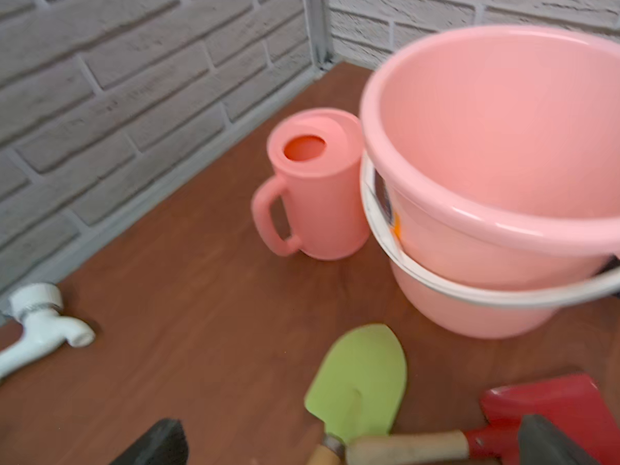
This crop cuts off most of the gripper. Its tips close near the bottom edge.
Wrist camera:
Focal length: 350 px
Operator: Lateral offset, tool tip to the red square-bladed toy spade at (566, 407)?
Robot: 16.8 cm right
Operator: remaining gripper advance to the red square-bladed toy spade at (566, 407)?
Robot: 13.2 cm
Operator: Ignoring left-right and up-down, how far ahead of the fingers along the gripper's axis is the green trowel at (357, 382)?
Robot: 16.4 cm
